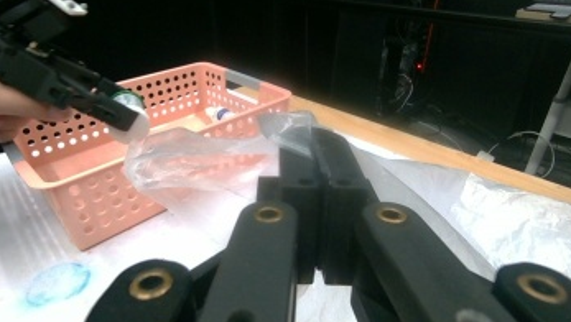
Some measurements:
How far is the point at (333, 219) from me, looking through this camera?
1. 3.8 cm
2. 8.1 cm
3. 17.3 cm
2
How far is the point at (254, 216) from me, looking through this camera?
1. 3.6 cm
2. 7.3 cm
2
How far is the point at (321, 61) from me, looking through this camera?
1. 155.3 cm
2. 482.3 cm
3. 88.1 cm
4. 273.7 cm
1
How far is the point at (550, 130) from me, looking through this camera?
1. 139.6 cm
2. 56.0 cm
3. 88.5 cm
1
